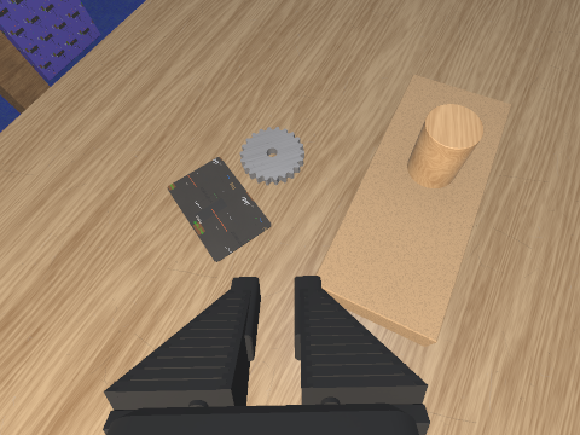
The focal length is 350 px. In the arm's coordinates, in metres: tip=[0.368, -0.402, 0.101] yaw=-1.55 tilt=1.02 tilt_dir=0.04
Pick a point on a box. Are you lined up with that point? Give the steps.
Box: pixel (411, 221)
Going straight down, the gripper lands at: (292, 327)
Offset right in the picture ≈ 0.087 m
Offset up in the picture ≈ 0.068 m
Picture right, in the arm's axes = (cos(yaw), sin(yaw)) = (cos(-1.55), sin(-1.55)) = (0.021, -1.000)
Picture up, in the arm's axes = (-sin(yaw), cos(yaw)) = (1.000, 0.021)
Move = offset right · picture right + offset up · picture up = 0.087 · (0.021, -1.000) + 0.068 · (1.000, 0.021) = (0.070, -0.086) m
Goal = tip + move = (0.368, -0.402) + (0.070, -0.086) = (0.438, -0.488) m
Length of the move = √(0.070² + (-0.086)²) = 0.111 m
Lined up (within 0.02 m)? 0.111 ≥ 0.02, so no
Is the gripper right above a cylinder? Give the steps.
Cylinder: pixel (444, 145)
Going straight down, the gripper lands at: (292, 327)
Offset right in the picture ≈ 0.100 m
Offset up in the picture ≈ 0.098 m
Picture right, in the arm's axes = (cos(yaw), sin(yaw)) = (cos(-1.55), sin(-1.55)) = (0.021, -1.000)
Picture up, in the arm's axes = (-sin(yaw), cos(yaw)) = (1.000, 0.021)
Move = offset right · picture right + offset up · picture up = 0.100 · (0.021, -1.000) + 0.098 · (1.000, 0.021) = (0.100, -0.098) m
Goal = tip + move = (0.368, -0.402) + (0.100, -0.098) = (0.468, -0.500) m
Length of the move = √(0.100² + (-0.098)²) = 0.140 m
Lined up (within 0.02 m)? 0.140 ≥ 0.02, so no
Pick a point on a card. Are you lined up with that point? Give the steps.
Card: pixel (219, 208)
Going straight down, the gripper lands at: (292, 327)
Offset right in the picture ≈ -0.061 m
Offset up in the picture ≈ 0.098 m
Picture right, in the arm's axes = (cos(yaw), sin(yaw)) = (cos(-1.55), sin(-1.55)) = (0.021, -1.000)
Picture up, in the arm's axes = (-sin(yaw), cos(yaw)) = (1.000, 0.021)
Move = offset right · picture right + offset up · picture up = -0.061 · (0.021, -1.000) + 0.098 · (1.000, 0.021) = (0.097, 0.063) m
Goal = tip + move = (0.368, -0.402) + (0.097, 0.063) = (0.465, -0.339) m
Length of the move = √(0.097² + 0.063²) = 0.116 m
Lined up (within 0.02 m)? 0.116 ≥ 0.02, so no
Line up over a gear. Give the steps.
Gear: pixel (276, 164)
Going straight down, the gripper lands at: (292, 327)
Offset right in the picture ≈ -0.012 m
Offset up in the picture ≈ 0.134 m
Picture right, in the arm's axes = (cos(yaw), sin(yaw)) = (cos(-1.55), sin(-1.55)) = (0.021, -1.000)
Picture up, in the arm's axes = (-sin(yaw), cos(yaw)) = (1.000, 0.021)
Move = offset right · picture right + offset up · picture up = -0.012 · (0.021, -1.000) + 0.134 · (1.000, 0.021) = (0.134, 0.015) m
Goal = tip + move = (0.368, -0.402) + (0.134, 0.015) = (0.502, -0.387) m
Length of the move = √(0.134² + 0.015²) = 0.135 m
Already lined up (within 0.02 m)? 0.135 ≥ 0.02, so no
